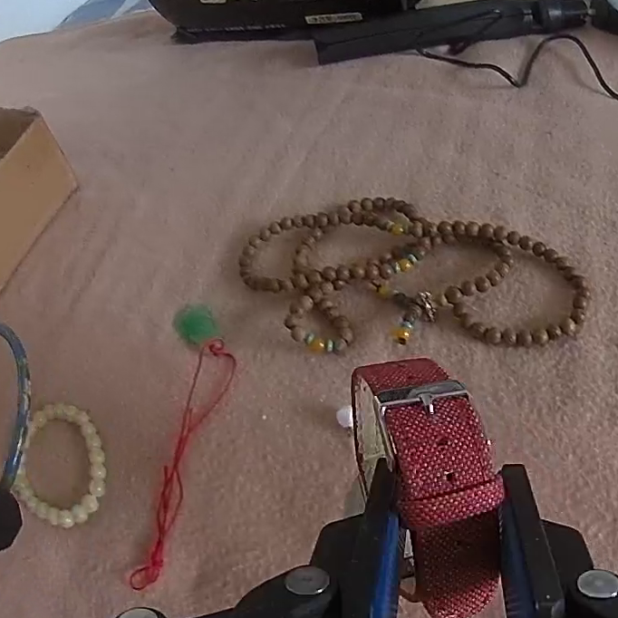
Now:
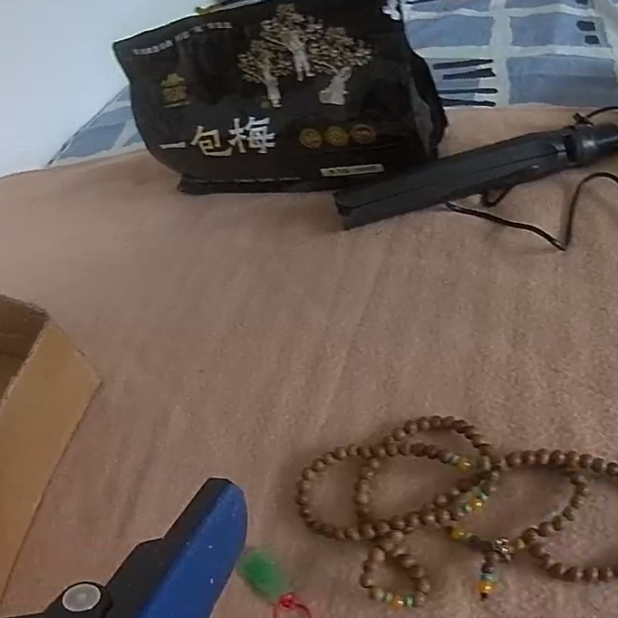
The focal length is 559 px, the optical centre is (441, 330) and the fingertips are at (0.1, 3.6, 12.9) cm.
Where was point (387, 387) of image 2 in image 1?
[338, 177]
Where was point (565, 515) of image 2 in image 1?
[489, 278]
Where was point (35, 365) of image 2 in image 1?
[19, 153]
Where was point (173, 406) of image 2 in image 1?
[140, 197]
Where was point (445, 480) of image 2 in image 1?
[380, 248]
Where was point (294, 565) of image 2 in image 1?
[227, 320]
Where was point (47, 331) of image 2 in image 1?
[35, 125]
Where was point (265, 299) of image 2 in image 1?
[238, 115]
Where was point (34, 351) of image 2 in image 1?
[20, 141]
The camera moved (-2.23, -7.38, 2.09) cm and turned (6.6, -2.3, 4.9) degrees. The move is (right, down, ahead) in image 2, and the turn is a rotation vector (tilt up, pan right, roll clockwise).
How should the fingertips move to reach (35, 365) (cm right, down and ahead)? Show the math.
Match in image 1: (19, 153)
Lens distortion: too large to triangulate
Estimated depth ≈ 25.2 cm
Right of the camera ≈ -22.7 cm
Down from the camera ≈ 2.0 cm
Offset = (right, down, depth) - fingertips = (-22.7, 2.0, 25.2) - (0.1, 3.6, 12.9) = (-22.8, -1.6, 12.3) cm
Between the fingers? no
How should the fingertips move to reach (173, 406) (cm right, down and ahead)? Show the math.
Match in image 1: (140, 197)
Lens distortion: too large to triangulate
Estimated depth ≈ 29.2 cm
Right of the camera ≈ -15.4 cm
Down from the camera ≈ 4.4 cm
Offset = (right, down, depth) - fingertips = (-15.4, 4.4, 29.2) - (0.1, 3.6, 12.9) = (-15.5, 0.8, 16.3) cm
Between the fingers? no
